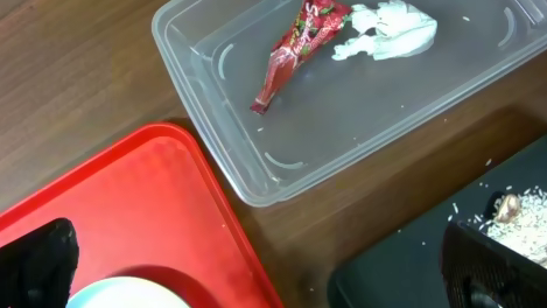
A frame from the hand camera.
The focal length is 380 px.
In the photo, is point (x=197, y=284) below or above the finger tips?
Below.
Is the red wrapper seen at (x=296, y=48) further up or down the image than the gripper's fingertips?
Up.
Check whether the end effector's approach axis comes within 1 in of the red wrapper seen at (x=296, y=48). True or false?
False.
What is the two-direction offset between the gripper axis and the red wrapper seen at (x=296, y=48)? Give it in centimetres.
3.6 cm right and 3.8 cm down.
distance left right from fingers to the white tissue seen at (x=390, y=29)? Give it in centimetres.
12.1 cm right.
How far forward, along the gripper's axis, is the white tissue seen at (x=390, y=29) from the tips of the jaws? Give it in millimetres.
277 mm.
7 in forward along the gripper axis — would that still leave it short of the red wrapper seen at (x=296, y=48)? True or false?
True.
